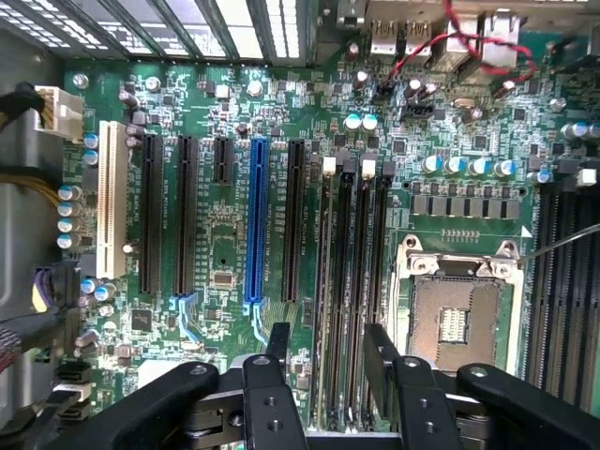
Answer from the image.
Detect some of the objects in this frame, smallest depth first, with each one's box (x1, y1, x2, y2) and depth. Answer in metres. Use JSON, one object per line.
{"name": "white power connector", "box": [35, 86, 83, 142], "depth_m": 0.191}
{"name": "green motherboard", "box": [65, 33, 600, 428], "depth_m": 0.209}

